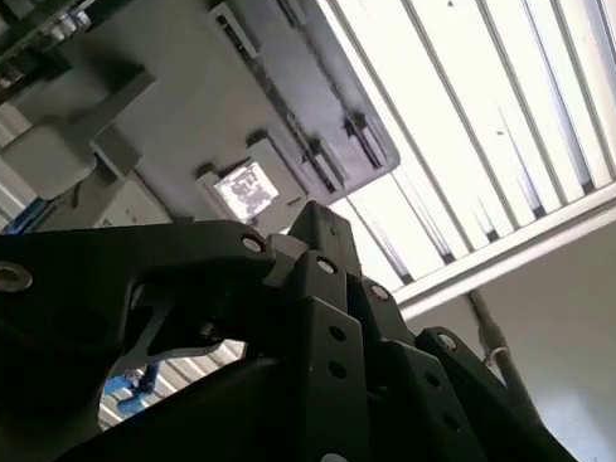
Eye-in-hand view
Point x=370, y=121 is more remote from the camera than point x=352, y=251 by 8 inches.
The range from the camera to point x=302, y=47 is 13 inches.
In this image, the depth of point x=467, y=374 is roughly 4 inches.
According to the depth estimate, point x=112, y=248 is 3 inches from the camera.
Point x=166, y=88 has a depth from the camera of 13 inches.
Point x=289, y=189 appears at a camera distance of 14 inches.
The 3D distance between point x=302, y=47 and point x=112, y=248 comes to 10 inches.
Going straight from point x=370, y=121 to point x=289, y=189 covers 3 inches.
